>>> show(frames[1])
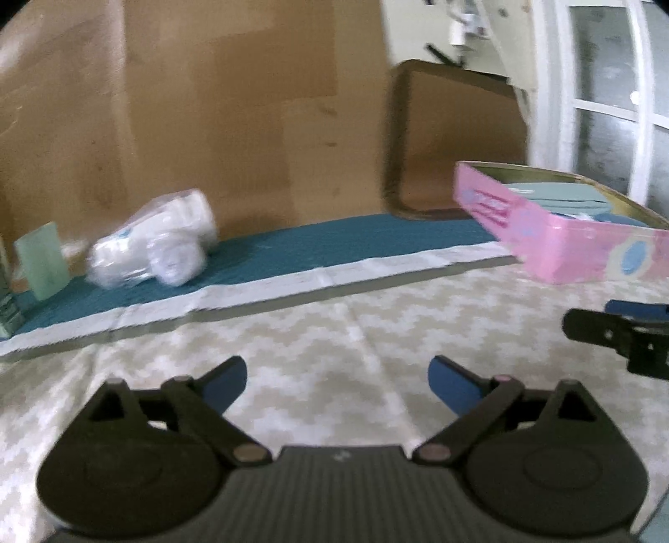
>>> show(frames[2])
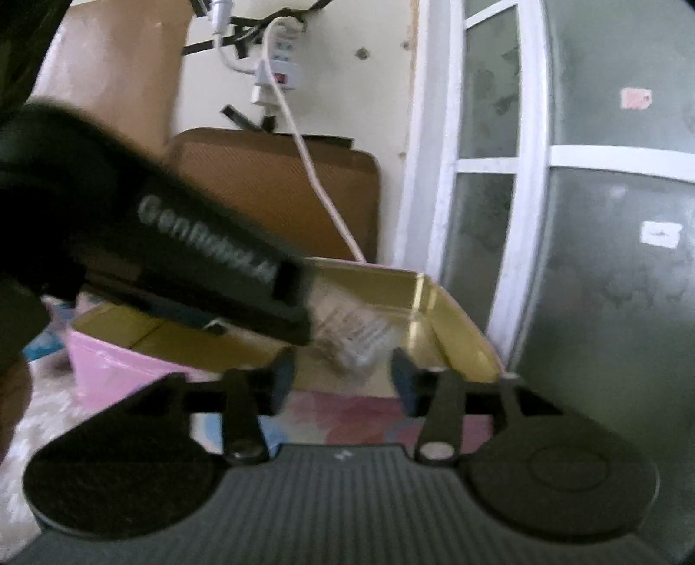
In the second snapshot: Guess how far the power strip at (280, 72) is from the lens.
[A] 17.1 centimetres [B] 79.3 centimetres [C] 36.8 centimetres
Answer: [C]
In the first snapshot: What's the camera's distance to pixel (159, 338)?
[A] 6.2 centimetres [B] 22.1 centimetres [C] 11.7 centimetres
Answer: [B]
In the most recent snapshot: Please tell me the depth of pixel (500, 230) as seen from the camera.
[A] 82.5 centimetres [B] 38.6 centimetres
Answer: [B]
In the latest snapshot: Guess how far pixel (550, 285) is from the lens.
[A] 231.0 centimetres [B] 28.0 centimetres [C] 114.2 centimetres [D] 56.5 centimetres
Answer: [B]
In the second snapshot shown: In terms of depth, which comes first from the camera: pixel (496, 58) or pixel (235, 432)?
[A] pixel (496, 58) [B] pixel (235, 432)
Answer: [B]
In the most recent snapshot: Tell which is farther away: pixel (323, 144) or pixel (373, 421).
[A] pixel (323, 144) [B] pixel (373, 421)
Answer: [A]
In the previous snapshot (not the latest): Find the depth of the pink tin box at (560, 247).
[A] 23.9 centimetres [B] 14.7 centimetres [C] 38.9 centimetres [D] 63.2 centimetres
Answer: [A]
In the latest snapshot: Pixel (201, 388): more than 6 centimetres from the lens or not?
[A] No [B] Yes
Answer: [B]
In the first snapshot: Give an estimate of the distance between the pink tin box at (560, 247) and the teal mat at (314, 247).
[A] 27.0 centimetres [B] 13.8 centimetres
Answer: [A]
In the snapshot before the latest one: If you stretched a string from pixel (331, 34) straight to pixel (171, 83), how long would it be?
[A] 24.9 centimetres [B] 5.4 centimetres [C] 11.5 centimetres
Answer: [A]
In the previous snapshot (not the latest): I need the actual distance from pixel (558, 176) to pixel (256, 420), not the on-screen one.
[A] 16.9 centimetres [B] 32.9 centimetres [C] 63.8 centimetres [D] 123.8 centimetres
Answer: [C]
